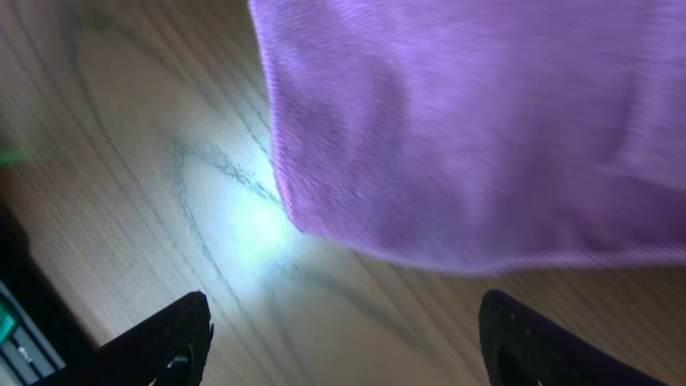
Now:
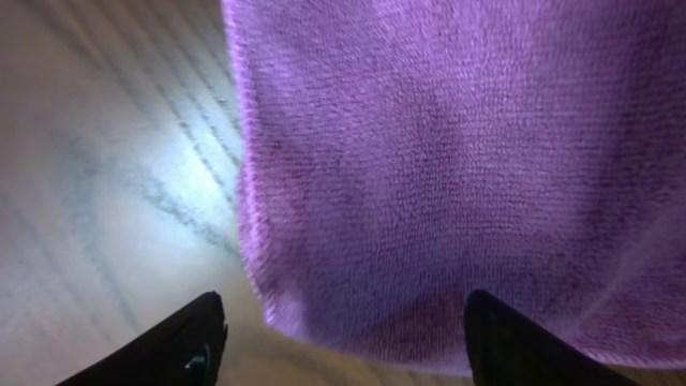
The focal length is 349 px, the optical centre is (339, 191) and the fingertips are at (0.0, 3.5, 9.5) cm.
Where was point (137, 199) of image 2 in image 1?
[212, 169]
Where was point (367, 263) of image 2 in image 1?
[351, 173]
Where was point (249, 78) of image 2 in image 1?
[272, 68]
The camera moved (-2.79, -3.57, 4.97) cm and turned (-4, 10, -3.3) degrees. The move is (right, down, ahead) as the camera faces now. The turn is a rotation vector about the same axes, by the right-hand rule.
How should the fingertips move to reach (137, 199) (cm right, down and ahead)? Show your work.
In image 1: (212, 169)
Lens distortion: small
Corrected for the turn = (212, 169) rotated by (4, -10, 3.3) degrees = (139, 132)
Disparity in y = 132 - 199 = -67 px
Pixels from centre = 132 - 191 = -59 px
Depth = (focal length * move down - pixels from centre * move ahead) / disparity = (349 * (-3.57) - (-59) * 4.97) / (-67) = (-1245.93 - (-293.23)) / (-67) = -952.7 / (-67) = 14.2 cm
Right of the camera = (x - centre x) * depth / focal length = (137 - 339) * 14.2 / 349 = -8.2 cm
Down from the camera = (y - centre y) * depth / focal length = (199 - 191) * 14.2 / 349 = 0.3 cm
Offset = (right, down, depth) - fingertips = (-8.2, 0.3, 14.2) - (0.0, 3.5, 9.5) = (-8.2, -3.2, 4.7) cm
Between the fingers? no
